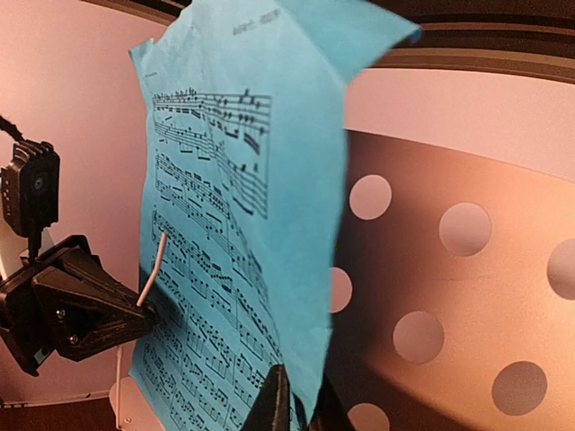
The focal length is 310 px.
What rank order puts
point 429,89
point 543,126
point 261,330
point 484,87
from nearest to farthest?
point 261,330 → point 543,126 → point 484,87 → point 429,89

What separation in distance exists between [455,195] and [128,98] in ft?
2.128

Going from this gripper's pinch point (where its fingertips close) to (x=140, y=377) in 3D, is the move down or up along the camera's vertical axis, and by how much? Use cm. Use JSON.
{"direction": "down", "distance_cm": 8.5}

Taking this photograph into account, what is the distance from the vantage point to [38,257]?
0.156 m

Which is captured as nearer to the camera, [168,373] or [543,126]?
[168,373]

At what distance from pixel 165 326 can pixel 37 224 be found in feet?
0.362

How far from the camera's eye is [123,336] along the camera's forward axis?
154 mm

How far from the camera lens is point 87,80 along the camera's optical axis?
1.570 ft

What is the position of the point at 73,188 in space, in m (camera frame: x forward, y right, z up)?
(0.518, -0.453, 0.052)

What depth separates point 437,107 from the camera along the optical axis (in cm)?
50.2

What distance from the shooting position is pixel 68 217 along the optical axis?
0.523m

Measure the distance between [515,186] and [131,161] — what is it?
0.674 m

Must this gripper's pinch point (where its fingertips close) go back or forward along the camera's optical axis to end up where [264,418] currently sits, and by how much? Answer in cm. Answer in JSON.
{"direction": "back", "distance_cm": 3.1}

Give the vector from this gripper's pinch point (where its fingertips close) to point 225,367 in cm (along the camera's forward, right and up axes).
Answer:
(5.2, -3.6, -2.7)

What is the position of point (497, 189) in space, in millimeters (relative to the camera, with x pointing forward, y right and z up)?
(96, 77, 9)

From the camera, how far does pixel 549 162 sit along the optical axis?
355 mm

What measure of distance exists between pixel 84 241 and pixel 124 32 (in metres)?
0.535

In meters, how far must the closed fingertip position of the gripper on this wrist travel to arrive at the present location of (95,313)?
0.140

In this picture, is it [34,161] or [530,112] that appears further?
[530,112]

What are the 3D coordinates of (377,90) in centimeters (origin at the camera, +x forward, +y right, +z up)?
(59.8, 18.3, 26.3)

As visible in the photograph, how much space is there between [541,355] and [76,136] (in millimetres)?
703

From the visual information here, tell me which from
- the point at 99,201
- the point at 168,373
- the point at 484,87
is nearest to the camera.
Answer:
the point at 168,373

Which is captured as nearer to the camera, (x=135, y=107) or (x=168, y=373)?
(x=168, y=373)

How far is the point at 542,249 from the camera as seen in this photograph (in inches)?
3.20

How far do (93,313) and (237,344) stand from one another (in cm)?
10.0

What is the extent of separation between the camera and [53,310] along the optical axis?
0.455ft

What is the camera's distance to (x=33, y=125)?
1.397 ft
